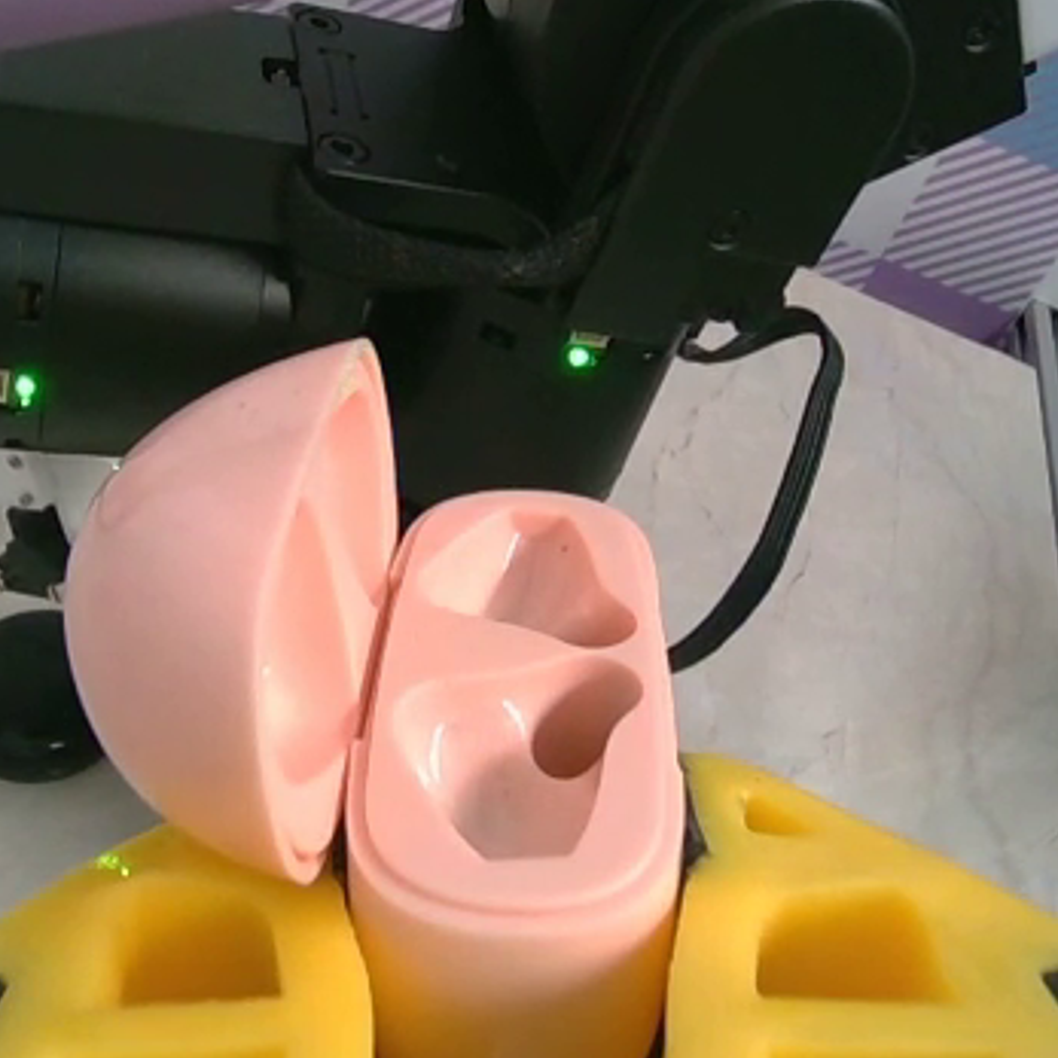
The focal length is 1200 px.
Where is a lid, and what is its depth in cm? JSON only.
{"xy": [233, 553], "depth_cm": 6.7}
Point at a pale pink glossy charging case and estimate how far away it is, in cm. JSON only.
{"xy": [461, 693], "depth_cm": 7.8}
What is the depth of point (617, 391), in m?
0.198
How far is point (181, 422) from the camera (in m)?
0.078
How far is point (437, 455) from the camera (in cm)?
20.4
